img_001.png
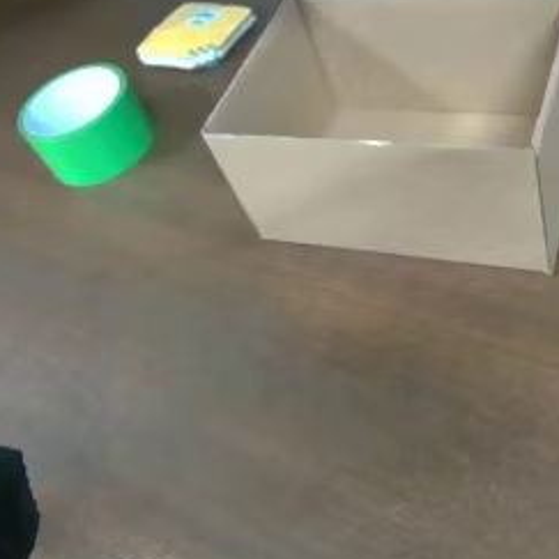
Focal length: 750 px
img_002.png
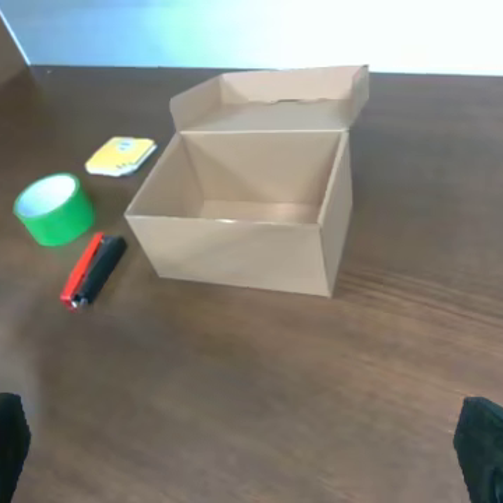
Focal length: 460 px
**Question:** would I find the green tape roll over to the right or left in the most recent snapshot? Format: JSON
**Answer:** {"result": "left"}

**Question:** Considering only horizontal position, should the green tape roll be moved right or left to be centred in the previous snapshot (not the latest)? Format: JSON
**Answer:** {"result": "right"}

